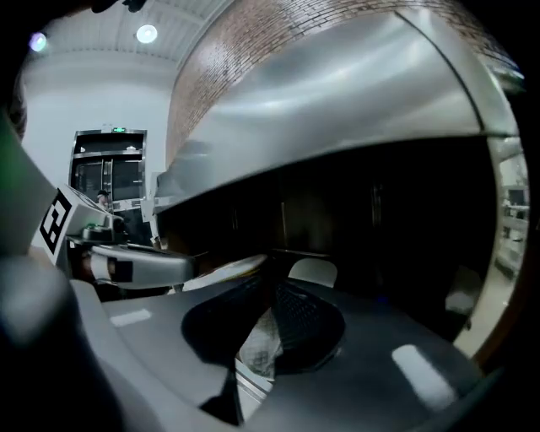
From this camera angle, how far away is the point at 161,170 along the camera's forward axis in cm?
256.4

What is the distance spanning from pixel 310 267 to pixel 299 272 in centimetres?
3.6

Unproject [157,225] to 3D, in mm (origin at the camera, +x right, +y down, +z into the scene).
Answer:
(-479, 57, 446)

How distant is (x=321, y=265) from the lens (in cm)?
31.6

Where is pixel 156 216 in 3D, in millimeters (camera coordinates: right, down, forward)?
(-479, 17, 443)

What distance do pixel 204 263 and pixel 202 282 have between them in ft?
0.733

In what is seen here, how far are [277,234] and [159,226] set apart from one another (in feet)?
1.754

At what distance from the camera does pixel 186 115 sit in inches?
56.96

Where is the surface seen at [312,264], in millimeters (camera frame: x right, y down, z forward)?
(119, 141, 322)

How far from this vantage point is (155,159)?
2.415 m

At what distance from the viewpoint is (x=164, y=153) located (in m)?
2.584

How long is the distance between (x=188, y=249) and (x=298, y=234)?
1.726 feet

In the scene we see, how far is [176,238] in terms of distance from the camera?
0.513 metres

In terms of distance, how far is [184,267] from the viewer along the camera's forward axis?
97 mm

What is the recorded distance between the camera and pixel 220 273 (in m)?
0.329

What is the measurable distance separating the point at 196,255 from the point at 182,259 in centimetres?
58.5

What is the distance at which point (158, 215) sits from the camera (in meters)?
0.448
